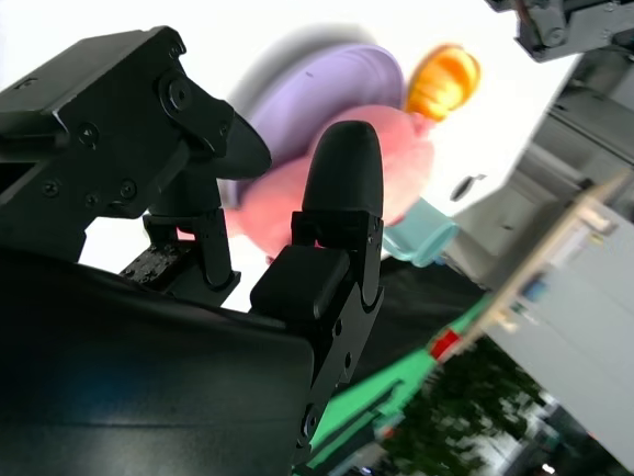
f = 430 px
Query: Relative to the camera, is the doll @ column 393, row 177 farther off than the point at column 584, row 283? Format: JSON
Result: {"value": false}
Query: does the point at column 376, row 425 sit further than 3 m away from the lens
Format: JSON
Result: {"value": false}
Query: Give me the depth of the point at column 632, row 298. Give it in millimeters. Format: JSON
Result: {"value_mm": 1981}
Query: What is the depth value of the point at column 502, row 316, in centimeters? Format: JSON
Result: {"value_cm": 248.5}
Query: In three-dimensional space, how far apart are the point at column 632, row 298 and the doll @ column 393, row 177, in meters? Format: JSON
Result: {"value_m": 2.192}
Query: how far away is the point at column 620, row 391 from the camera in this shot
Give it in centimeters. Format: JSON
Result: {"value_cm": 214.5}
